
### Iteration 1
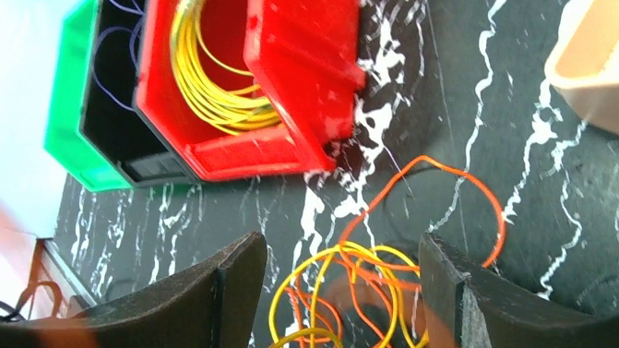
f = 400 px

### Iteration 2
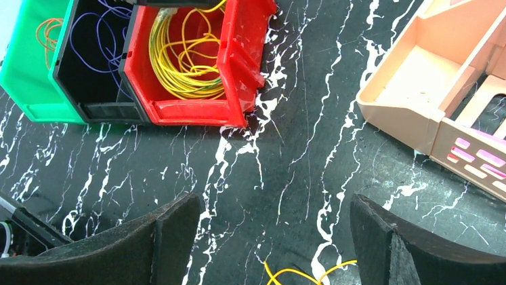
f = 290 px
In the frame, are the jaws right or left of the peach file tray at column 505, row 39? Left.
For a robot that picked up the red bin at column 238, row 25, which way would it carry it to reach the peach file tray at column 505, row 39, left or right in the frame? Right.
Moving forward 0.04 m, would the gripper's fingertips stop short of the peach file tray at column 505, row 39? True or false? True.
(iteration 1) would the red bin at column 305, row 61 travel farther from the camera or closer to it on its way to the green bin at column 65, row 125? Farther.
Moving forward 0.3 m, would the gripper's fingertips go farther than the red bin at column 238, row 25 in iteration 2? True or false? True.
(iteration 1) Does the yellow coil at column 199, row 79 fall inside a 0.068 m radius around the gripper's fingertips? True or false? False.
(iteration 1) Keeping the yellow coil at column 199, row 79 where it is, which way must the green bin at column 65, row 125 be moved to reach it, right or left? Right.
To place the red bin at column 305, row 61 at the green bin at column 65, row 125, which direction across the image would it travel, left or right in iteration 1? Left.
